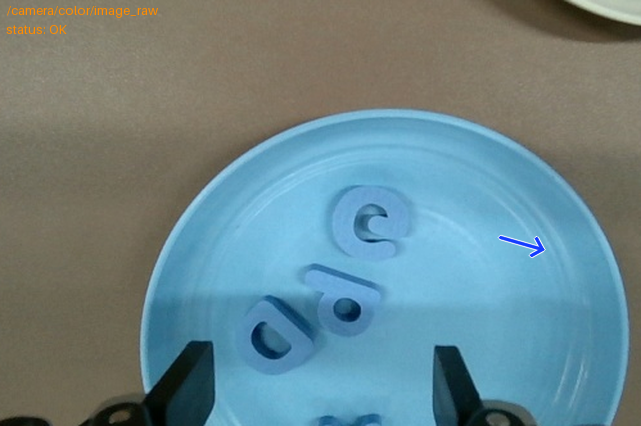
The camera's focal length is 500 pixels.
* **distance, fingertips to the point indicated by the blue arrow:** 0.110 metres
